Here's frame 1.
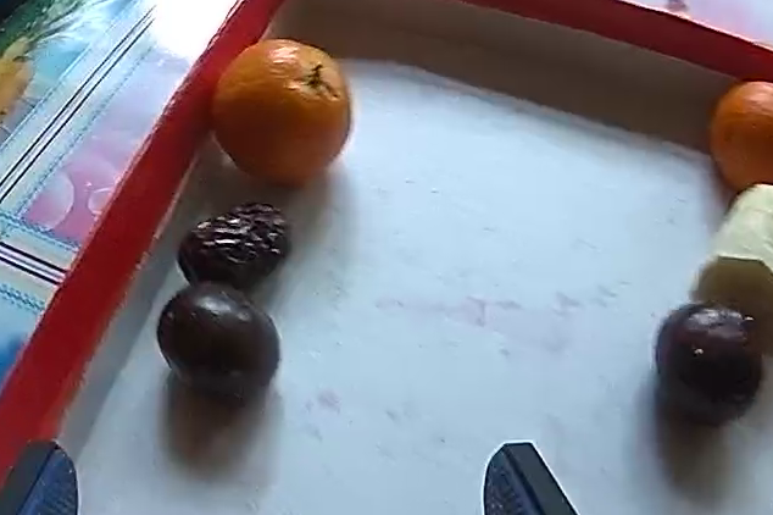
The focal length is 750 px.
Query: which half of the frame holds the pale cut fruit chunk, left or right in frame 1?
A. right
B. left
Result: A.
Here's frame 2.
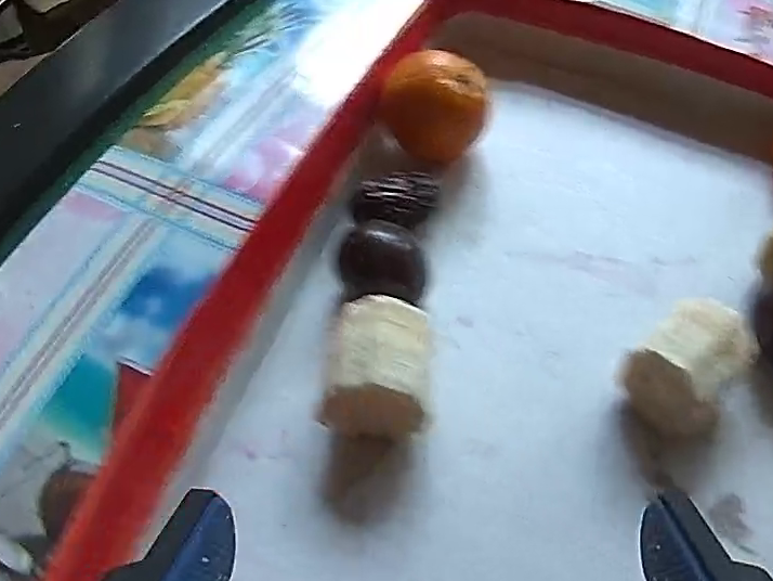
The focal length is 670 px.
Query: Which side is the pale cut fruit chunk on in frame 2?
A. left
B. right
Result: B.
